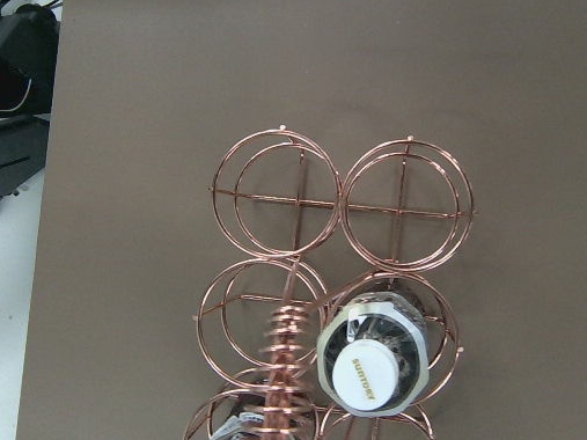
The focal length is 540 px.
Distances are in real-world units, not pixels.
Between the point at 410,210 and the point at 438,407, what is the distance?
165 mm

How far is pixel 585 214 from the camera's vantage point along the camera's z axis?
43.2 centimetres

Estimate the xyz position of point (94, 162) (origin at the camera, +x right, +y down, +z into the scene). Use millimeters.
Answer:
(-181, -52, 497)

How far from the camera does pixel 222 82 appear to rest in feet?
1.580

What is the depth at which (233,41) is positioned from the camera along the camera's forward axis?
48.1cm

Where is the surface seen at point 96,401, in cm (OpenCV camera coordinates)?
(-17.5, 16.1, 49.1)

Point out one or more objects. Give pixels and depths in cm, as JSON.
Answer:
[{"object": "white-capped bottle", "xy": [368, 359], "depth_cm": 29.7}, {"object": "basket", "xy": [283, 190], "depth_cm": 47.1}]

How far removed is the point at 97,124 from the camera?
497mm

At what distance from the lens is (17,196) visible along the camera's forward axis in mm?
602

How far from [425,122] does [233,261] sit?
0.674 ft

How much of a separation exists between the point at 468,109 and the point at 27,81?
430 mm

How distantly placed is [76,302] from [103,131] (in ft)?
0.514

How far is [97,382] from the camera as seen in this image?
491 millimetres

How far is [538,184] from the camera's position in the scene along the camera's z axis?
438 mm

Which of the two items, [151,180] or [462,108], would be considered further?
[151,180]

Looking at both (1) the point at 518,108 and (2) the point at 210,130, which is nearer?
(1) the point at 518,108

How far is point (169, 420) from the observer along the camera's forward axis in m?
0.480
